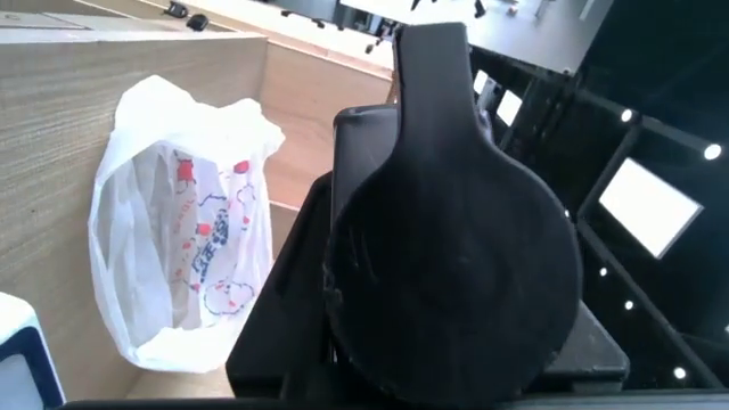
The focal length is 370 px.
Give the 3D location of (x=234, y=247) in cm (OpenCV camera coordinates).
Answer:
(-17.1, 5.7, 48.6)

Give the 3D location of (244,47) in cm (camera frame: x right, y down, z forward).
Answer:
(-18.7, -24.3, 57.6)

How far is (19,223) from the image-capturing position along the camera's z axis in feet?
0.873

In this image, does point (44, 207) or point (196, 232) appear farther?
point (196, 232)

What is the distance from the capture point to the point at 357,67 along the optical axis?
71.7cm

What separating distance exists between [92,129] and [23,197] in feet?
0.249

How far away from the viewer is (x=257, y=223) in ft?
1.557

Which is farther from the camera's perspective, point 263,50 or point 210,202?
point 263,50

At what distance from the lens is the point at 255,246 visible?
0.491 metres

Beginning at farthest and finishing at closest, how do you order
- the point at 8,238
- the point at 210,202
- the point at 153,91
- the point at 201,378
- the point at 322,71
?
the point at 322,71
the point at 201,378
the point at 210,202
the point at 153,91
the point at 8,238

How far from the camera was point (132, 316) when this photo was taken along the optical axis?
1.387 feet

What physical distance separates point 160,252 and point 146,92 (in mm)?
208

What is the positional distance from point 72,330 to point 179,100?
0.250m

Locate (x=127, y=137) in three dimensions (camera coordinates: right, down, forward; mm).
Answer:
(-202, -57, 315)

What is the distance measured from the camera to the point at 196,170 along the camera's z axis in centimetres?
45.5

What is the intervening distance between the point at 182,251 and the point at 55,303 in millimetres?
167

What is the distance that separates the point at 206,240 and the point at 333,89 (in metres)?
0.392

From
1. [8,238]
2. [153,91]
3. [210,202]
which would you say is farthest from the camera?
[210,202]

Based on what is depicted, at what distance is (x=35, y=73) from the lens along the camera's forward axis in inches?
9.57

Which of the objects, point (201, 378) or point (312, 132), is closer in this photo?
point (201, 378)

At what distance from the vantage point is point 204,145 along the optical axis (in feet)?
1.073

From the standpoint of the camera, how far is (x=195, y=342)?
0.495 meters

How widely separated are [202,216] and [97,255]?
0.175 metres
